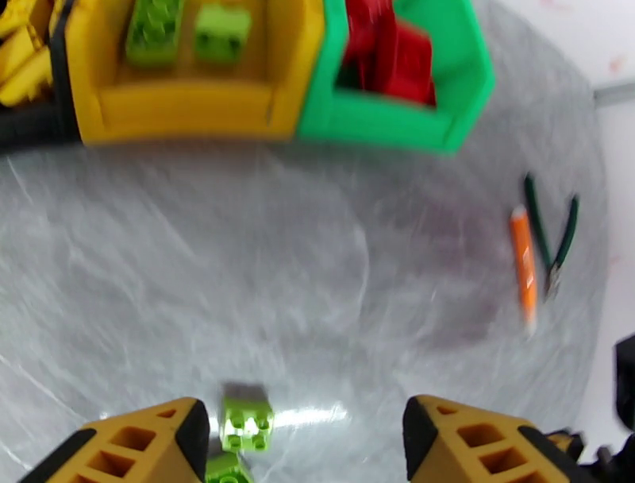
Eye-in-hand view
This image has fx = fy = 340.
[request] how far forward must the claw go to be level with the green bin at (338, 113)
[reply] 128 mm
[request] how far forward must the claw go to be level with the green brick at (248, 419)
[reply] 58 mm
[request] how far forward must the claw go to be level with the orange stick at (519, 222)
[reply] 193 mm
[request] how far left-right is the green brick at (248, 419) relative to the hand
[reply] left by 40 mm
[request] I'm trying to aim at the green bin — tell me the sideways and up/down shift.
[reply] right by 15 mm, up by 71 mm
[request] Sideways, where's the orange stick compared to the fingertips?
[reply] right by 202 mm
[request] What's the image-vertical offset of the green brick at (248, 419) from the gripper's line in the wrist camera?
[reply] down by 96 mm
